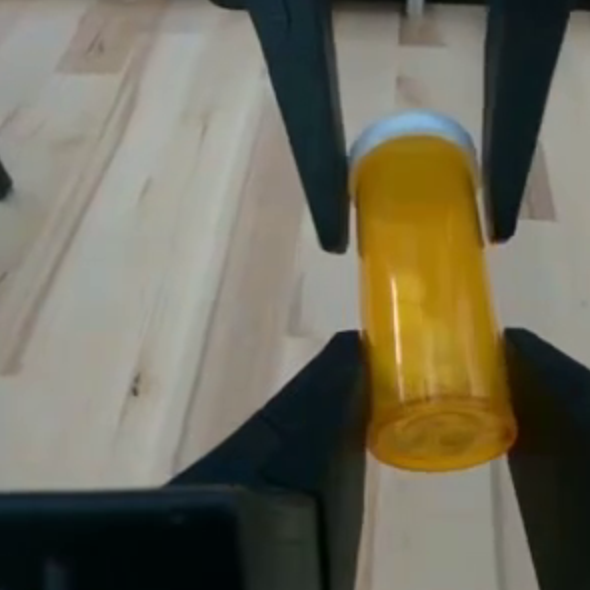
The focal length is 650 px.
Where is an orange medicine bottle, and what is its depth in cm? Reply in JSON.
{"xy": [445, 427], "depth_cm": 9.0}
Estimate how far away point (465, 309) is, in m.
0.098
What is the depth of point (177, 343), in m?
0.283
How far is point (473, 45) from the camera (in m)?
0.441
